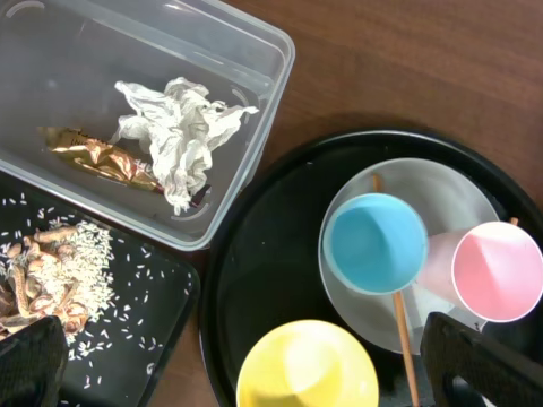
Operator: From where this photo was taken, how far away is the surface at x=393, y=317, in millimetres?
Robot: 369 mm
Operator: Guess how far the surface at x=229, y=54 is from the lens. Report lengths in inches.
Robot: 14.3 in
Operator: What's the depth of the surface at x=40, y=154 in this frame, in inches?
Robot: 13.7 in
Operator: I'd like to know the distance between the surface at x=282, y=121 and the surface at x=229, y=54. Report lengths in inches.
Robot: 3.4 in
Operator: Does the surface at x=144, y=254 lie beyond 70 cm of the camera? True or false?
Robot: false
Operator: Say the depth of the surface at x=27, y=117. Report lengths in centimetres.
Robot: 35.2 cm
